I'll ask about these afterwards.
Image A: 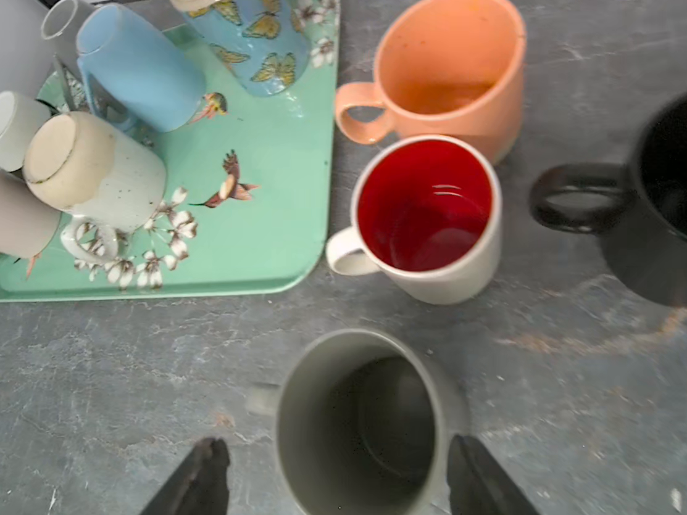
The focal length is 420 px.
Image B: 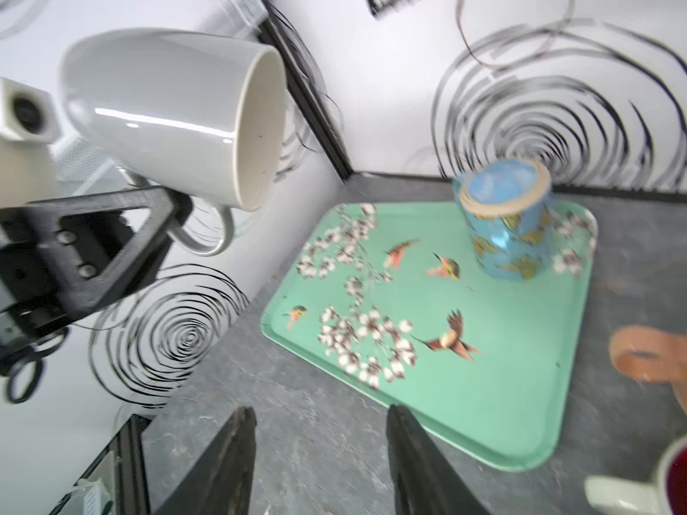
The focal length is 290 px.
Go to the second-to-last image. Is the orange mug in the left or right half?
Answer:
right
